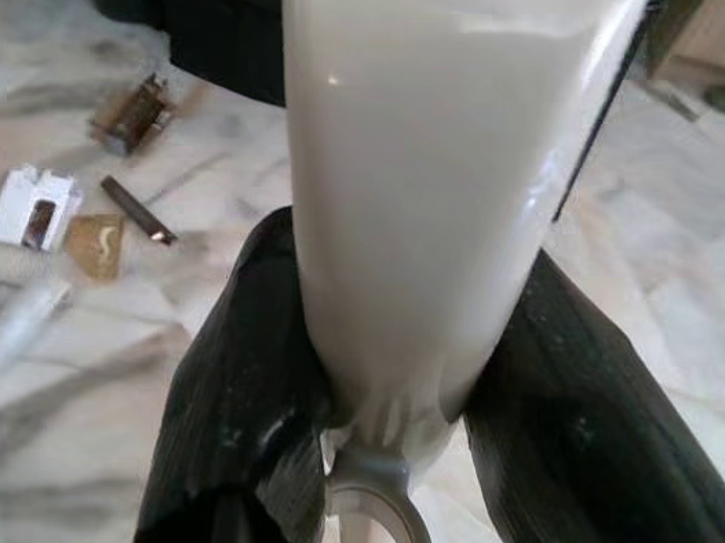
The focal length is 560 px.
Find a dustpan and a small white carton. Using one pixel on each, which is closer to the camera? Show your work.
Dustpan: pixel (452, 131), depth ≈ 6.4 cm
Small white carton: pixel (31, 204), depth ≈ 93.2 cm
Compare the depths: 6.4 < 93.2
Closer to the camera: dustpan
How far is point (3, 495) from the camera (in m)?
0.743
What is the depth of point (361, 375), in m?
0.062
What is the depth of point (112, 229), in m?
0.958
